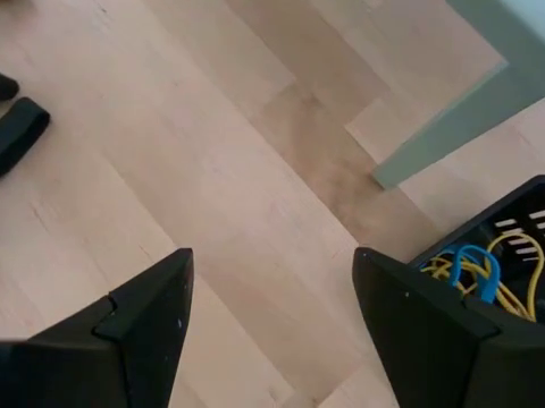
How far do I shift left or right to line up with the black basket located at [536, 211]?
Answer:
right 6.2 inches
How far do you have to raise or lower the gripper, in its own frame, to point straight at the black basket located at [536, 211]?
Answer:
down 0.9 inches
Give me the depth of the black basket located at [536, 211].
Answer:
8.2 inches
